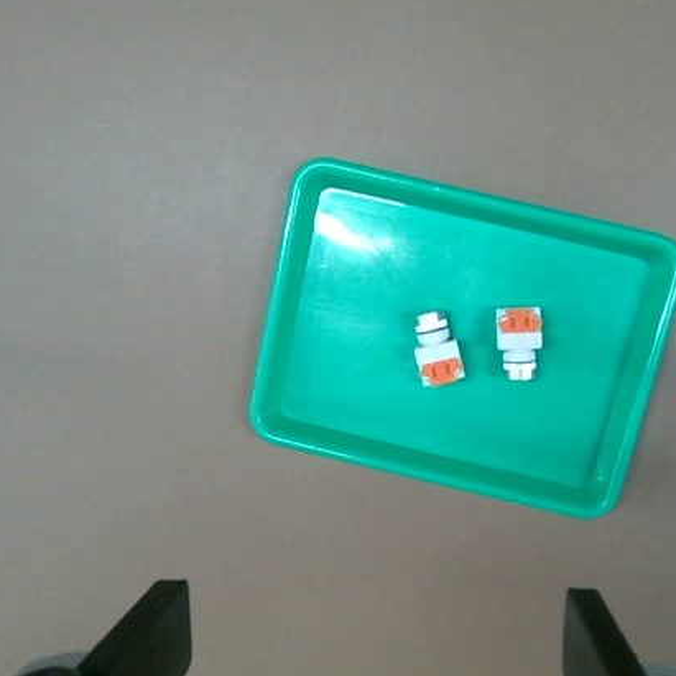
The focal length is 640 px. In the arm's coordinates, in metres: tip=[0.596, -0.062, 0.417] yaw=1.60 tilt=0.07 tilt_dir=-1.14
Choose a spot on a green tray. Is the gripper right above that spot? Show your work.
Green tray: pixel (347, 311)
Spot straight below the gripper: (435, 399)
Gap right in the picture ≈ -0.078 m
Gap up in the picture ≈ 0.080 m
Picture right, in the arm's axes = (cos(yaw), sin(yaw)) = (cos(1.60), sin(1.60)) = (-0.029, 1.000)
Picture up, in the arm's axes = (-sin(yaw), cos(yaw)) = (-1.000, -0.029)
Move = gap right × picture right + gap up × picture up = -0.078 × (-0.029, 1.000) + 0.080 × (-1.000, -0.029) = (-0.078, -0.080) m
Target = tip + move = (0.596, -0.062) + (-0.078, -0.080) = (0.518, -0.142) m
Length of the move = √((-0.078)² + (-0.080)²) = 0.112 m
Lined up (within 0.02 m)? 0.112 ≥ 0.02, so no
